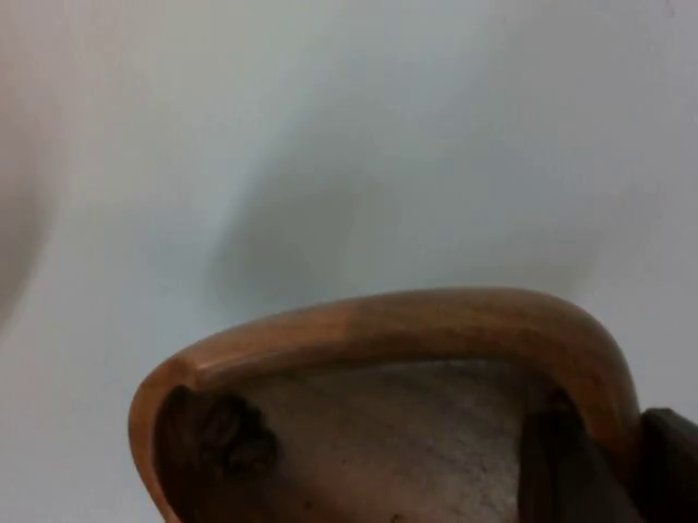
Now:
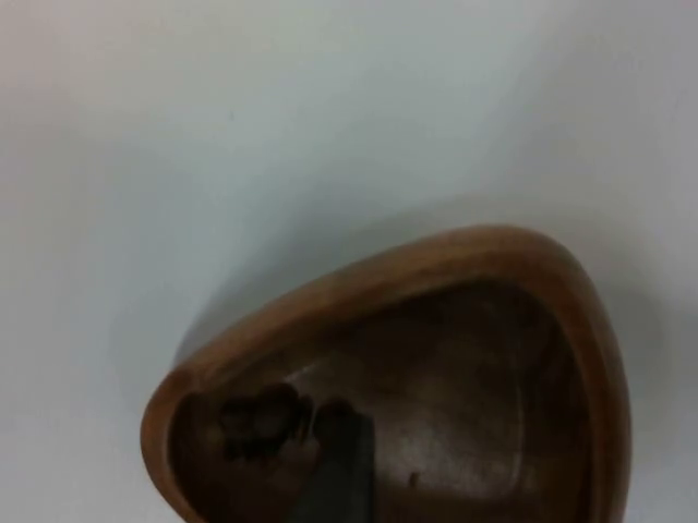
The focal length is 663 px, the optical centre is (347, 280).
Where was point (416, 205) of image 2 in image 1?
[427, 262]
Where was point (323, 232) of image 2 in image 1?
[354, 277]
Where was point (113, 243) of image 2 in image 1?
[190, 274]
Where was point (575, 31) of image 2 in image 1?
[558, 141]
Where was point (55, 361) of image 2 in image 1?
[138, 361]
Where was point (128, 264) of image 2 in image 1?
[200, 290]
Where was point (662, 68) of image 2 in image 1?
[622, 174]
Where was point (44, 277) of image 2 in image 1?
[133, 296]
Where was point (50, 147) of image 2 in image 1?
[145, 196]
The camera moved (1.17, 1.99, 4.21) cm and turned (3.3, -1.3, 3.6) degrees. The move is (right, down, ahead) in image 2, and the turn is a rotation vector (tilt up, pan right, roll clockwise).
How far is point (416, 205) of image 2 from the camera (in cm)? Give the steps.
Match in image 1: (427, 262)
Lens distortion: small
Corrected for the turn = (427, 262) rotated by (-3.3, 1.3, -3.6) degrees = (442, 295)
Disparity in y = 295 - 205 = 90 px
Pixels from centre = 295 - 280 = 15 px
Depth = (focal length * move down - pixels from centre * move ahead) / disparity = (663 * 1.99 - 15 * 4.21) / 90 = (1319.37 - 63.15) / 90 = 1256.22 / 90 = 14.0 cm
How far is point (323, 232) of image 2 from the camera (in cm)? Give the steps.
Match in image 1: (354, 277)
Lens distortion: small
Corrected for the turn = (354, 277) rotated by (-3.3, 1.3, -3.6) degrees = (370, 314)
Disparity in y = 314 - 232 = 82 px
Pixels from centre = 314 - 280 = 34 px
Depth = (focal length * move down - pixels from centre * move ahead) / disparity = (663 * 1.99 - 34 * 4.21) / 82 = (1319.37 - 143.14) / 82 = 1176.23 / 82 = 14.3 cm
